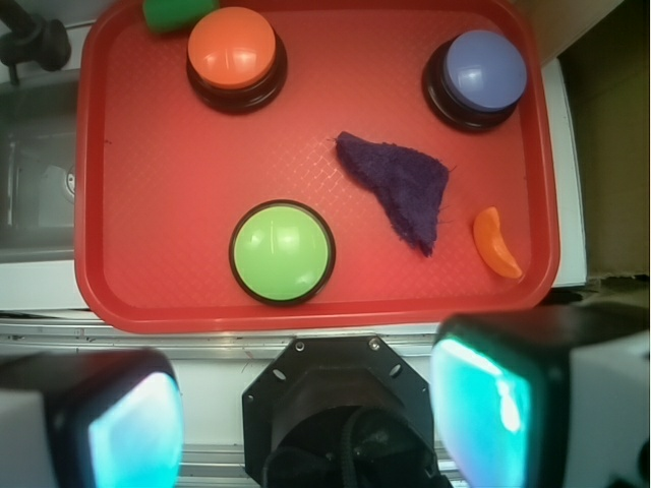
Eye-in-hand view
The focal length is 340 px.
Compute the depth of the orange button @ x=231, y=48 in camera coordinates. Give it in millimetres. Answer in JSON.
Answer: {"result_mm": 255}
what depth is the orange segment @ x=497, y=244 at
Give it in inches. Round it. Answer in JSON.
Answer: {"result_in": 11}
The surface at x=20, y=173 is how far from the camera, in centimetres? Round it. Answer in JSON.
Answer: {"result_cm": 28}
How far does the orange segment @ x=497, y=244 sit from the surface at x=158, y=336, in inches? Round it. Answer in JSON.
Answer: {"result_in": 12}
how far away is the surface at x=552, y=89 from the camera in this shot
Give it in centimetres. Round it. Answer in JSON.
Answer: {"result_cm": 30}
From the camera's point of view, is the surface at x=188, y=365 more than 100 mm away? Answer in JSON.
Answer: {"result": true}
